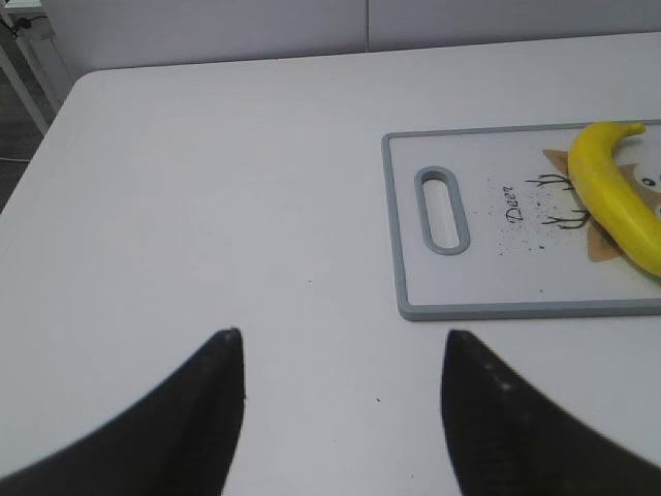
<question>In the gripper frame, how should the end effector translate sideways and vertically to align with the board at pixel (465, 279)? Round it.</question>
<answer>right: 4 in; down: 4 in</answer>
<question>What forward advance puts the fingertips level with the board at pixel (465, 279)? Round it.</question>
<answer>11 in</answer>
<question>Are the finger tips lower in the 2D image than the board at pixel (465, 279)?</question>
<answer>yes</answer>
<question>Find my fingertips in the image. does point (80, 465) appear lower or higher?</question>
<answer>lower</answer>
